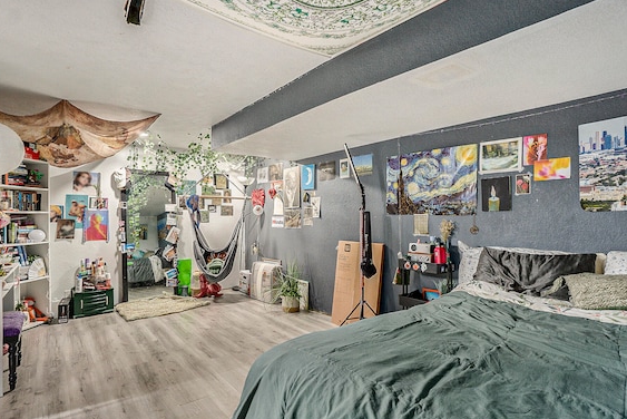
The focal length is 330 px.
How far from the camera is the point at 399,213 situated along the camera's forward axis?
3471mm

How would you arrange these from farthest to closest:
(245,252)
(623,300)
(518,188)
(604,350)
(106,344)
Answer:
(245,252) > (106,344) > (518,188) > (623,300) > (604,350)

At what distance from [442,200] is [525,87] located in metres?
1.19

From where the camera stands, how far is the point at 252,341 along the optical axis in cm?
326

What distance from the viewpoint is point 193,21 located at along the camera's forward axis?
199 cm

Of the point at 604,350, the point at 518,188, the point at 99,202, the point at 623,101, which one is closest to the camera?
the point at 604,350

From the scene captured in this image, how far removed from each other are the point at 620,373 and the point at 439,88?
5.52ft

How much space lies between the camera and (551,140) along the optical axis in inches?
98.4

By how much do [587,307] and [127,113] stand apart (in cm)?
417

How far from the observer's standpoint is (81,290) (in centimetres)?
411

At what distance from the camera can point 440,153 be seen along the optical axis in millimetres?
3127

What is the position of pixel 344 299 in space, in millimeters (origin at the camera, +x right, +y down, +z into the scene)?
(353, 1021, 3766)

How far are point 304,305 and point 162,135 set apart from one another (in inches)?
119

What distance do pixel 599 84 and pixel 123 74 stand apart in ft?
11.0

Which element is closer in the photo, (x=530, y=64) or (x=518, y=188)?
(x=530, y=64)

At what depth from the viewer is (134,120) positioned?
3570 mm

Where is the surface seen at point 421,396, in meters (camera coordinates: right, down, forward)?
(0.34, 0.59, 1.04)

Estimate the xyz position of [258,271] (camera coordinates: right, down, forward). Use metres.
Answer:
(-0.82, 0.93, 4.95)

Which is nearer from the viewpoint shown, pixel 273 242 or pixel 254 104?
pixel 254 104

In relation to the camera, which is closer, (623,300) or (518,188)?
(623,300)

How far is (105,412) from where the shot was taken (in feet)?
6.76

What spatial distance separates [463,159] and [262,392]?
8.28ft

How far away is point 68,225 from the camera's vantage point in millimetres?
4244
